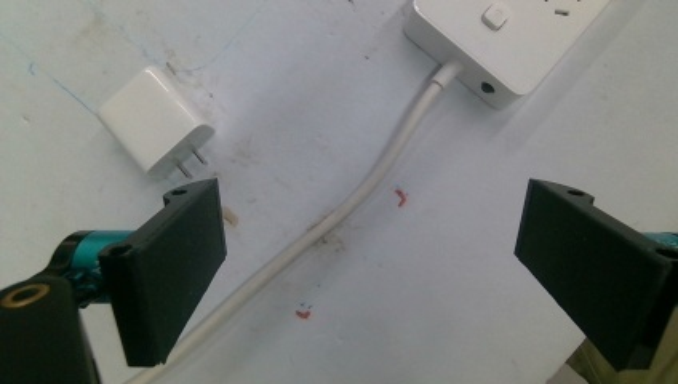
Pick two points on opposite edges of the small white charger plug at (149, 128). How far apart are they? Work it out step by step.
True size ≈ 4.4 cm
Edge pixels: (126, 150), (182, 99)
Apparent size = √((182 − 126)² + (150 − 99)²) = 76 px
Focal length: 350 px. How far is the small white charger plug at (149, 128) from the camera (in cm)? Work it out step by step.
Distance from the camera = focal length × true size ÷ apparent size = 350 × 4.4 ÷ 76 = 20.3 cm
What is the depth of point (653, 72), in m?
0.224
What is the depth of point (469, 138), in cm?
22.2
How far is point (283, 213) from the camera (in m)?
0.223
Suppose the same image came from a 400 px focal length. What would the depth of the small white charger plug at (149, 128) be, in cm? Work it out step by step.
Distance from the camera = focal length × true size ÷ apparent size = 400 × 4.4 ÷ 76 = 23.2 cm
